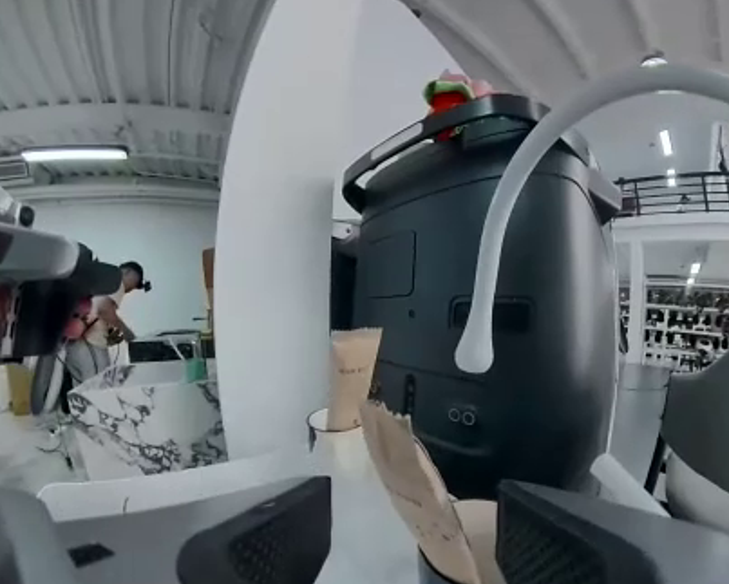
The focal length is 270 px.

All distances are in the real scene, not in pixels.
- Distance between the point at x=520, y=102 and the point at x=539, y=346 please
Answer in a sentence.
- The segment joining the point at x=520, y=102 and the point at x=539, y=346 has a length of 13.7 inches.
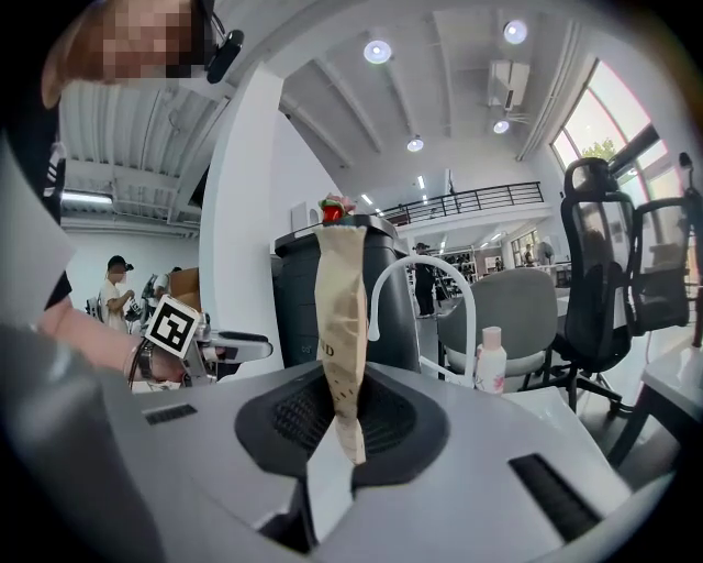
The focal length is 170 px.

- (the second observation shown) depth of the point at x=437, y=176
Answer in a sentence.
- The point at x=437, y=176 sits 193.9 inches from the camera.
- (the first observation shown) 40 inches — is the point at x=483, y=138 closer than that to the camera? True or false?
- true
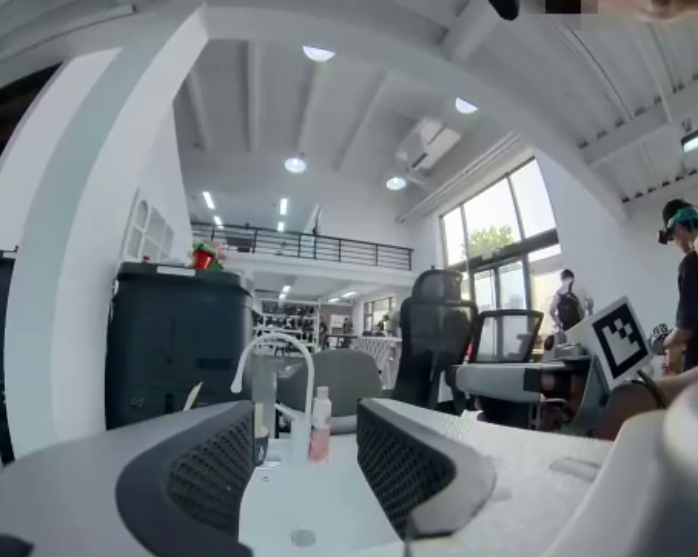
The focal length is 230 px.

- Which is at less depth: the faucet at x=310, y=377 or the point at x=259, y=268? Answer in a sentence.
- Comparing the faucet at x=310, y=377 with the point at x=259, y=268, the nearer to the camera is the faucet at x=310, y=377.
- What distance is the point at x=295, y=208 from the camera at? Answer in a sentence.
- Measured from the camera, the point at x=295, y=208 is 253.6 inches away.
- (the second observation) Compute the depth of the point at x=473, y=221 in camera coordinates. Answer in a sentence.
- From the look of it, the point at x=473, y=221 is 173.5 inches from the camera.
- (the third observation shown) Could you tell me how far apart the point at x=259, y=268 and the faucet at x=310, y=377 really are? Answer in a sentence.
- Measured in 3D, the distance from the point at x=259, y=268 to the faucet at x=310, y=377 is 225.4 inches.
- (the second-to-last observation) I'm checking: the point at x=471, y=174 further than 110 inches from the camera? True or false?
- true
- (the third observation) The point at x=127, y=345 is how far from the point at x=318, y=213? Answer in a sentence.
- The actual distance between the point at x=318, y=213 and the point at x=127, y=345 is close to 253.2 inches.
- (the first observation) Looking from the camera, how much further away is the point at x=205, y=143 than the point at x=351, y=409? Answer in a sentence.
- Subtracting the depth of the point at x=351, y=409 from that of the point at x=205, y=143 gives 109.0 inches.
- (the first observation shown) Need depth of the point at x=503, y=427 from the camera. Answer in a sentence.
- The z-distance from the camera to the point at x=503, y=427 is 12.9 inches.
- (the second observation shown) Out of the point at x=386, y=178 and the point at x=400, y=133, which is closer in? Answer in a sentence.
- Looking at the point at x=386, y=178 and the point at x=400, y=133, the camera sits closer to the point at x=400, y=133.
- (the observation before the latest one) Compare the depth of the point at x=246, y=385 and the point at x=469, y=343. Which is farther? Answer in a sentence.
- Comparing the point at x=469, y=343 and the point at x=246, y=385, the more distant object is the point at x=469, y=343.
